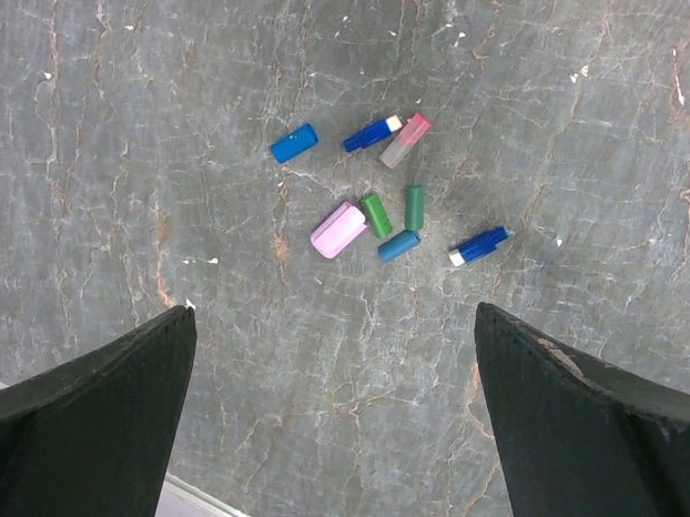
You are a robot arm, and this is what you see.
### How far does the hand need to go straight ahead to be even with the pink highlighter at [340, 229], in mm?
146 mm

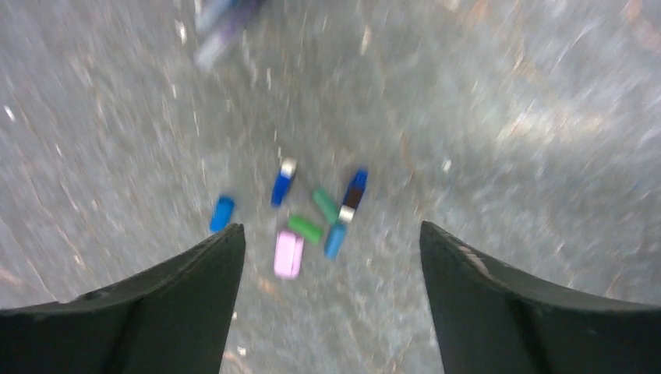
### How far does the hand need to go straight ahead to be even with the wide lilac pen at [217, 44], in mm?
162 mm

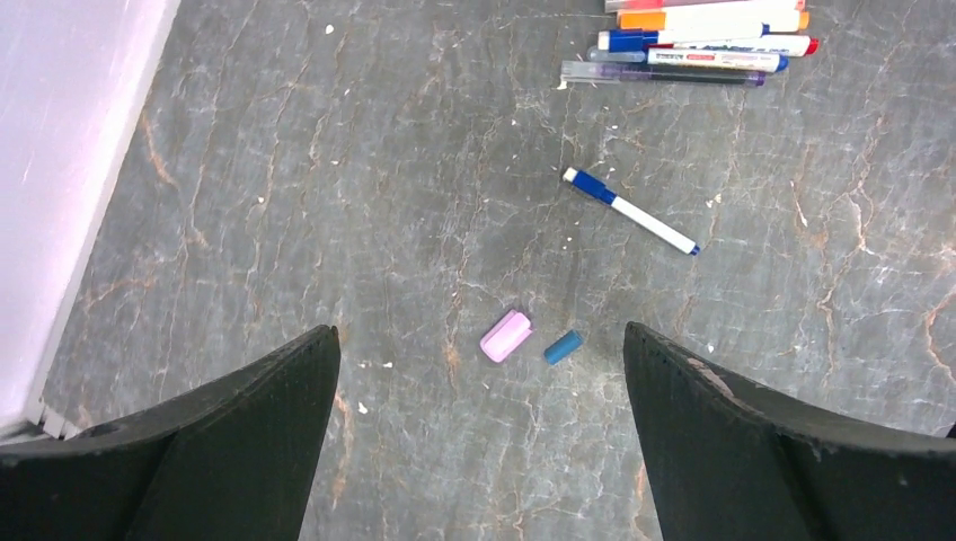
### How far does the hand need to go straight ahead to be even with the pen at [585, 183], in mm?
197 mm

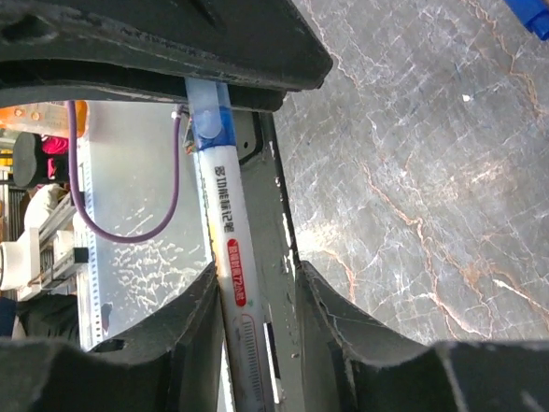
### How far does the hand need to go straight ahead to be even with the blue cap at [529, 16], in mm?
133 mm

